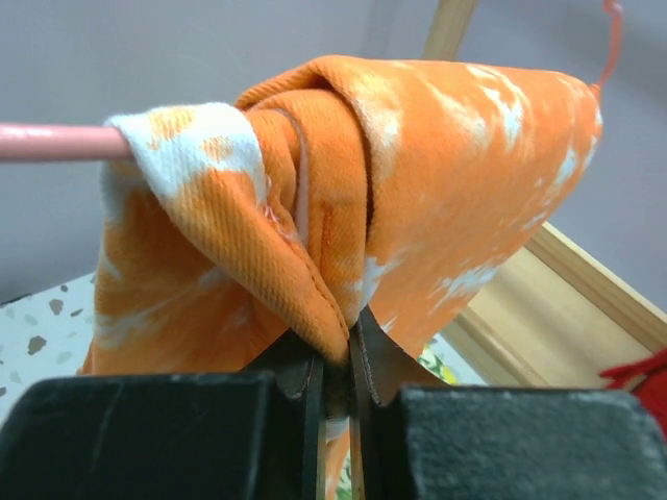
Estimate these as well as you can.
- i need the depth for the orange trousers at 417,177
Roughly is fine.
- 106 millimetres.
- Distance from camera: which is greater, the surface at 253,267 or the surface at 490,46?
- The surface at 490,46.
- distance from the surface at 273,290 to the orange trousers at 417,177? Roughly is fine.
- 48 millimetres.
